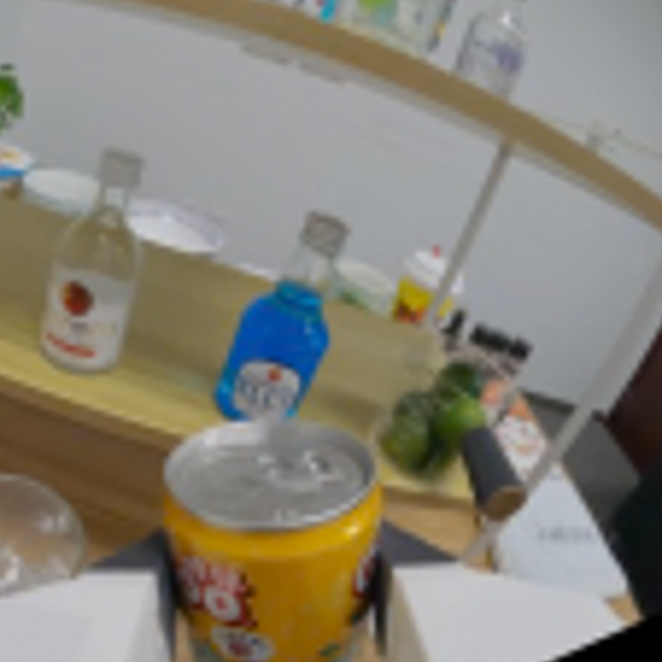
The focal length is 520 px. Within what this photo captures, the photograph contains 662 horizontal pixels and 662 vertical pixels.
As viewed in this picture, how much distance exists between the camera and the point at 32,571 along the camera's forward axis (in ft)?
0.65

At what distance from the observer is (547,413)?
2640mm

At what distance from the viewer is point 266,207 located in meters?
1.99

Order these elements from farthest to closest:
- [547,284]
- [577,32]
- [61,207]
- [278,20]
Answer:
[547,284], [577,32], [61,207], [278,20]

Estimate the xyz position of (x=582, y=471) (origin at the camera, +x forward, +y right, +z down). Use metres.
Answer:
(2.216, 1.242, 0.703)

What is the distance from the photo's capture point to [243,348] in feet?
0.71

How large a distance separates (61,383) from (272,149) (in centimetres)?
183.5

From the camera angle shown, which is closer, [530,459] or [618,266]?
[530,459]

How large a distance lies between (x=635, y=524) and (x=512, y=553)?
5.360 ft

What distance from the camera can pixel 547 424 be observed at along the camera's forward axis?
2.50 meters

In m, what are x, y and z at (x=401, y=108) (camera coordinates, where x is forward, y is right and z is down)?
(1.857, 0.296, -0.856)

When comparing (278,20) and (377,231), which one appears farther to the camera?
(377,231)

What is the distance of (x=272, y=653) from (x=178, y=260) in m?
0.30

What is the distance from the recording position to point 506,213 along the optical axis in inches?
83.26

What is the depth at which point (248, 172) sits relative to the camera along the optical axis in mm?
1915

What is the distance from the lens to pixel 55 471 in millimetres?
334

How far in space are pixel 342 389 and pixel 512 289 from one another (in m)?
2.19

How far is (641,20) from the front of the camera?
5.654 feet

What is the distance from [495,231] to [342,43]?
2.16 metres

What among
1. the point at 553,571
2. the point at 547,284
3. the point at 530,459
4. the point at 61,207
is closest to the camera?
the point at 553,571

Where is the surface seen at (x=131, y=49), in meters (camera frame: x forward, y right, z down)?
(1.620, -0.731, -1.062)

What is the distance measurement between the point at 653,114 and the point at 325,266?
2563 mm

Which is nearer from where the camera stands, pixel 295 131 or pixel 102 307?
pixel 102 307
